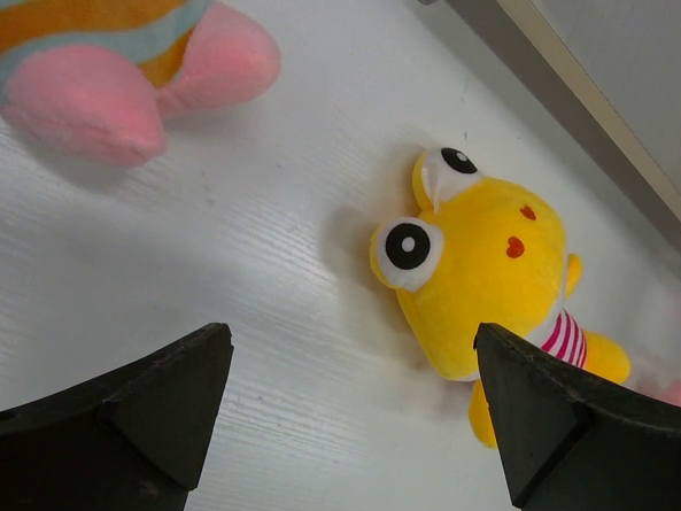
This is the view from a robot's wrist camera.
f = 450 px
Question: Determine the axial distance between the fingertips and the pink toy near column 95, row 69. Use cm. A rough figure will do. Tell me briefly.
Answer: It's 4cm.

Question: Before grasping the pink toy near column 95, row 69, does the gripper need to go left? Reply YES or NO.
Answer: YES

